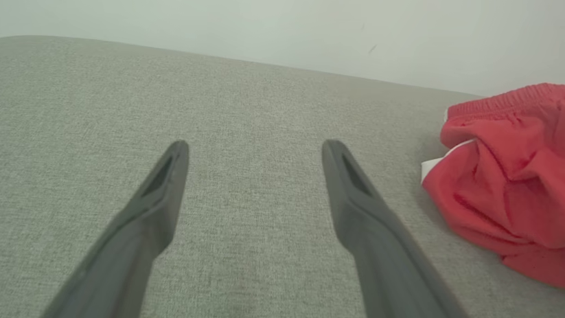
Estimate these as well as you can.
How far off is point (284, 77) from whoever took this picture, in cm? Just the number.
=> 41.6
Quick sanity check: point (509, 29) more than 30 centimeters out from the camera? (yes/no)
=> Yes.
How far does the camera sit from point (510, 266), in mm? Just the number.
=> 243
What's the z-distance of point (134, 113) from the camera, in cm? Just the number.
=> 28.5
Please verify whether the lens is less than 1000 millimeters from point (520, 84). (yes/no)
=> Yes.
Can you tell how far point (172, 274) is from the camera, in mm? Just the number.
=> 187
